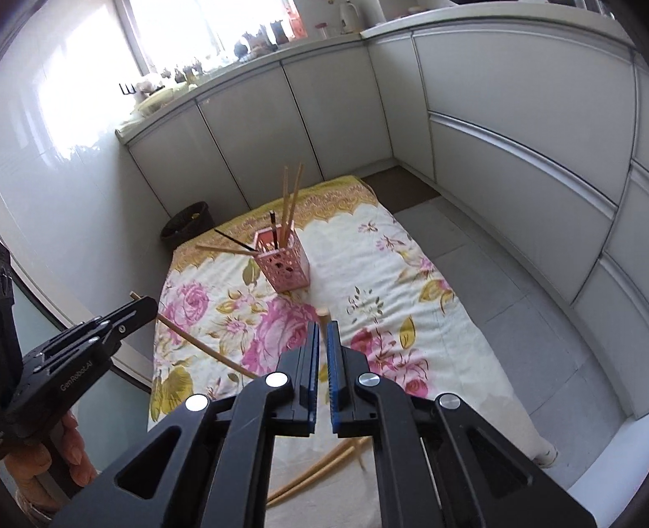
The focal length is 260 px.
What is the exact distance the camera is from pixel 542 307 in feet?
1.831

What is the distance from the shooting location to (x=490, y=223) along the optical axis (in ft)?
2.412

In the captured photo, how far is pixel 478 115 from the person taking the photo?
544 millimetres

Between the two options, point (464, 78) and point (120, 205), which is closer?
point (464, 78)

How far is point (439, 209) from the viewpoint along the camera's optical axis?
1.002 meters

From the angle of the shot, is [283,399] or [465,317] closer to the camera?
[283,399]

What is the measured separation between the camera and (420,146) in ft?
3.138

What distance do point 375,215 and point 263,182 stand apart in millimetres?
807

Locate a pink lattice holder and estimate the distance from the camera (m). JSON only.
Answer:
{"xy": [283, 268], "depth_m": 0.442}

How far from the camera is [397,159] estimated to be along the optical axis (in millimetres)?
1286

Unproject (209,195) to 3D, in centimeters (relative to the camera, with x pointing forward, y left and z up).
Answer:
(114.4, 56.5, 33.8)

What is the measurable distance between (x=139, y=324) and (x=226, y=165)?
3.640 ft

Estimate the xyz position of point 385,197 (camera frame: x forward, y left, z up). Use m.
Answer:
(1.174, -0.290, 0.319)

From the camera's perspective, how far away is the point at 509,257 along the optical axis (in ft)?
2.363

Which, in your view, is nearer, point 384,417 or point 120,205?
point 384,417

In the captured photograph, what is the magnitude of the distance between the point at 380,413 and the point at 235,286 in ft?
1.679

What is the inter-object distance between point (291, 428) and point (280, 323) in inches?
14.79

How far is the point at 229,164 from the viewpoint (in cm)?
108.0
